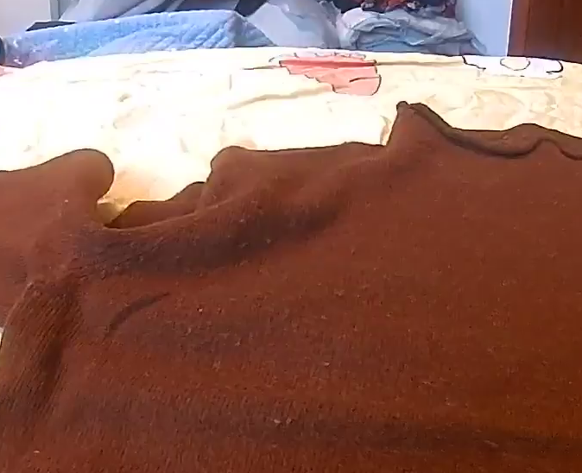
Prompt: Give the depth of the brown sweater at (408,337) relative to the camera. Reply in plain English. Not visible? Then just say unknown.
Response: The camera is separated from the brown sweater at (408,337) by 201 millimetres.

